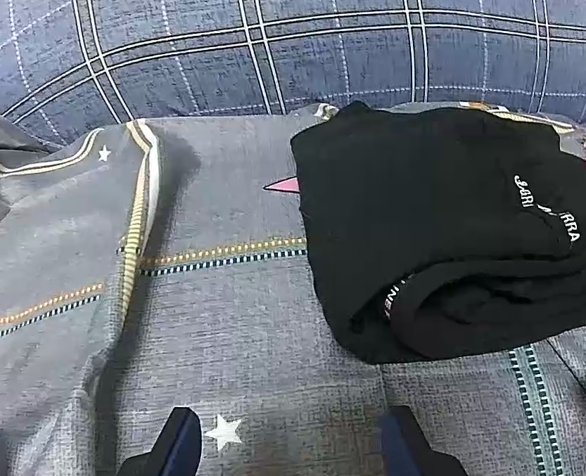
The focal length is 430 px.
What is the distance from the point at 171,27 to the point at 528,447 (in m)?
0.389

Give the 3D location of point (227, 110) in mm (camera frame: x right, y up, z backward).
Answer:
(-58, 115, -375)

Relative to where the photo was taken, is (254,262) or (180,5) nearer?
(254,262)

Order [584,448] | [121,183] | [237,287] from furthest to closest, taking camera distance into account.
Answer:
[121,183], [237,287], [584,448]

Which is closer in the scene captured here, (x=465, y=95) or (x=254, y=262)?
(x=254, y=262)

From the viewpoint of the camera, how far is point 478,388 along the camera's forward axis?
17.2cm

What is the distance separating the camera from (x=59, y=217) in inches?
11.42

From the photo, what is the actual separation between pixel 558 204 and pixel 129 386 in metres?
0.231

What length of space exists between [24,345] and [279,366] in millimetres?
147

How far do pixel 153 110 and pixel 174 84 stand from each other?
30 millimetres

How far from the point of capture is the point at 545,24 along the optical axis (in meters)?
0.346

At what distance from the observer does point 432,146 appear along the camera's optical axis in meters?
0.245

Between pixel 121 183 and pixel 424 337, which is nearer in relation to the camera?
pixel 424 337

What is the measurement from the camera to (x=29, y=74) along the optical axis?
0.332m

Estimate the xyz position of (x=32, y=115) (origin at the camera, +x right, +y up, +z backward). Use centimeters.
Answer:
(-24.5, 12.6, -35.0)

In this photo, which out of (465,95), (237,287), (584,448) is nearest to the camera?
(584,448)

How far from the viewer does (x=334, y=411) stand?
0.170 metres

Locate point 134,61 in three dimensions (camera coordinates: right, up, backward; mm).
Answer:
(-138, 161, -344)

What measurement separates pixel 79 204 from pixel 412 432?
285 mm

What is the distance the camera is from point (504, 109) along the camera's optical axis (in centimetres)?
38.8

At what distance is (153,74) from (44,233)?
167 mm

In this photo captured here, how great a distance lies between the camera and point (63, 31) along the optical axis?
32.3 centimetres

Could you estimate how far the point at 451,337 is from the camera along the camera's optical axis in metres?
0.185
